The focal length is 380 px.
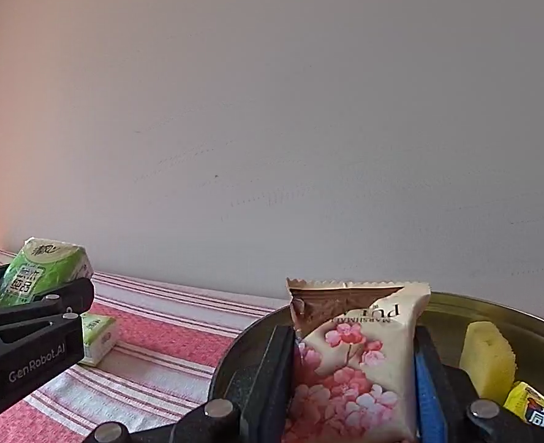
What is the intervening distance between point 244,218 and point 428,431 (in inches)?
13.53

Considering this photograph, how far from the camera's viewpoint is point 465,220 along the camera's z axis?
13.55 inches

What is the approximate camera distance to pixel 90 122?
43.8 cm

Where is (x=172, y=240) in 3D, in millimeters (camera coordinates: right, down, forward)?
(-120, 21, 440)

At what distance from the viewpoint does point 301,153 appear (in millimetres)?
375

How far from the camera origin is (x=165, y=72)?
395 millimetres

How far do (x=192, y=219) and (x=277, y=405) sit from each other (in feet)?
1.168

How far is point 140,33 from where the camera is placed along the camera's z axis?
1.287ft

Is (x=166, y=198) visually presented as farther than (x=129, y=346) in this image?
Yes

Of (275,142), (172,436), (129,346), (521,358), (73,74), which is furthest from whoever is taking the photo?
(73,74)

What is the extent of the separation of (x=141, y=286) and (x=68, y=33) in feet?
1.177

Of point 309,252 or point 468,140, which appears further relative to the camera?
point 309,252

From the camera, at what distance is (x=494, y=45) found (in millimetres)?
293

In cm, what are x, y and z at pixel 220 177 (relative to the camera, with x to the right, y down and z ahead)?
(-5.6, -4.8, 40.5)

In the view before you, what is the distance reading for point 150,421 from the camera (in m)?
0.222

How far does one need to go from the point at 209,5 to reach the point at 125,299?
334mm

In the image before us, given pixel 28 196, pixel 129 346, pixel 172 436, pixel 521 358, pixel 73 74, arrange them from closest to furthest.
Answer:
1. pixel 172 436
2. pixel 521 358
3. pixel 129 346
4. pixel 73 74
5. pixel 28 196

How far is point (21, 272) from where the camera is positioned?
168 mm

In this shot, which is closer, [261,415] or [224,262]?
[261,415]

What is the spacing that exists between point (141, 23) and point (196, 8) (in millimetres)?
77

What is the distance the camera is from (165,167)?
1.382 ft

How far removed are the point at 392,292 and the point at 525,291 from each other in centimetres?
33.6

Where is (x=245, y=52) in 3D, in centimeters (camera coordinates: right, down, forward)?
(-3.3, -17.4, 36.4)
